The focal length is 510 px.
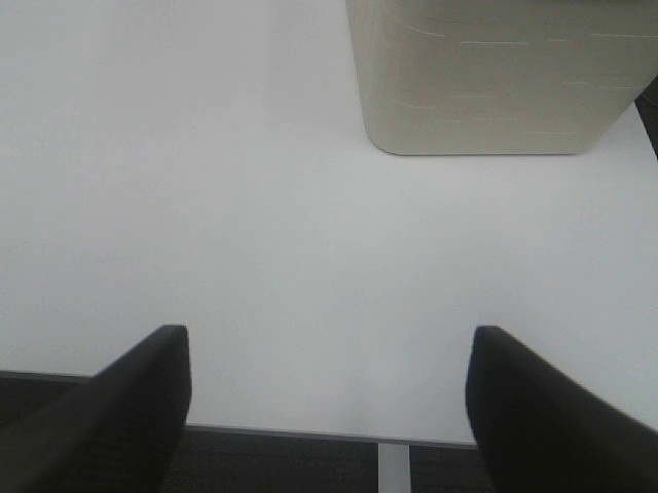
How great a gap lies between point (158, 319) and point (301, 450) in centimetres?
12.6

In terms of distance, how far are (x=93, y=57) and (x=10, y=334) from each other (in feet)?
0.935

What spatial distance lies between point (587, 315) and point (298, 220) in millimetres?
225

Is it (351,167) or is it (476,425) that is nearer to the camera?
(476,425)

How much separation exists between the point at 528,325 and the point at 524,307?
0.046 ft

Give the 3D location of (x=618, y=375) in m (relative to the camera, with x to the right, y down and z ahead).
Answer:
(0.197, 0.100, 0.353)

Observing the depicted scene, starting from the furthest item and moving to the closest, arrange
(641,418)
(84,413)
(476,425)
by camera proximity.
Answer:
(641,418), (476,425), (84,413)

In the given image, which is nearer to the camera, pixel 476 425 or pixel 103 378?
pixel 103 378

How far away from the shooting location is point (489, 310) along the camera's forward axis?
0.373m

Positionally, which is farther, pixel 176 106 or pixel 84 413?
pixel 176 106

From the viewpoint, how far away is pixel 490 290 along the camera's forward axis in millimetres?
384

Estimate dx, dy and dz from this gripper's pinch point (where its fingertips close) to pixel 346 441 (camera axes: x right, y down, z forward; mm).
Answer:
(11, 97, 192)

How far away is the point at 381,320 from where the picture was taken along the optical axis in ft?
1.181

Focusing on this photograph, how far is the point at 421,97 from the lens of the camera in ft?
1.256

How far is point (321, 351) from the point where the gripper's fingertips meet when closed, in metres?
0.228

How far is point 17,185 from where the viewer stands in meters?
0.400

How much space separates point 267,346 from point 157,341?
243mm

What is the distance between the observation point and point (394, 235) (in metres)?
0.405

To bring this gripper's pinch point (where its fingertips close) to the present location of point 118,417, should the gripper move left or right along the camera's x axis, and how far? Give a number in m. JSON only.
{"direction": "left", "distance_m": 0.034}

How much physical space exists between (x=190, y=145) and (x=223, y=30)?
0.169 meters

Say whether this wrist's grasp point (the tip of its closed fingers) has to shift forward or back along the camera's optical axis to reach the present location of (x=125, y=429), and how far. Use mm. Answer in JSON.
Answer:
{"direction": "back", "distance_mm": 35}

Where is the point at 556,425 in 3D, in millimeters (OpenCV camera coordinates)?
(36, 31, 81)

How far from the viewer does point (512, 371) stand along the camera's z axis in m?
0.097

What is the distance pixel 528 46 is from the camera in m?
0.343

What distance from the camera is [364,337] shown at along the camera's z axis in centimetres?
35.2

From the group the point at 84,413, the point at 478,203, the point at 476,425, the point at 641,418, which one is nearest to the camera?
the point at 84,413

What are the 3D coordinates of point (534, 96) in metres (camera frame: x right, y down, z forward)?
(0.154, -0.100, 0.389)
